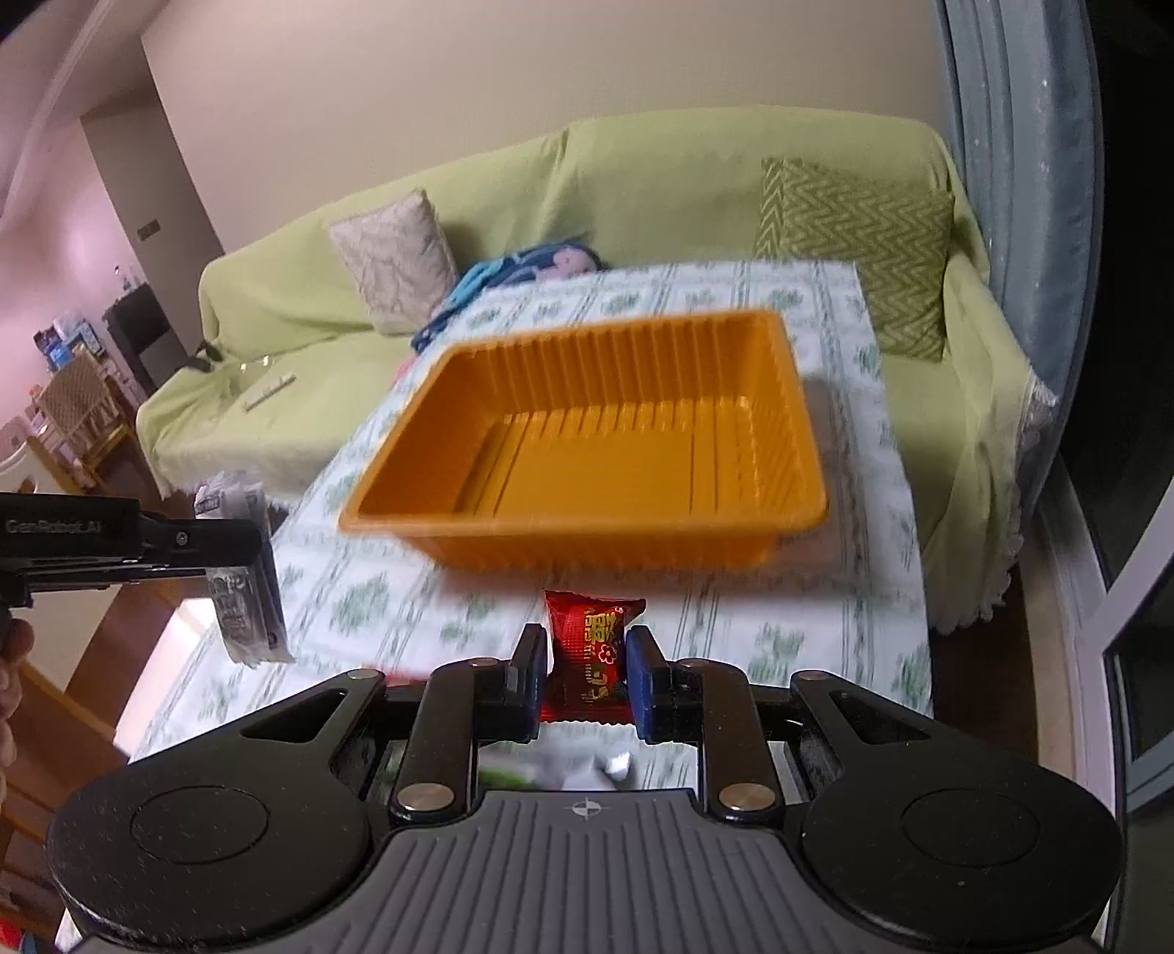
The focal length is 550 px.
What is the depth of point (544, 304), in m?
0.62
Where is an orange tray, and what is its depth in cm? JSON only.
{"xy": [658, 442], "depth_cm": 39.7}
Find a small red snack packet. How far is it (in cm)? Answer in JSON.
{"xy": [585, 684], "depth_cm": 13.1}
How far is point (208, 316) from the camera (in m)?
1.94
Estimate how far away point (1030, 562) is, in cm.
96.6
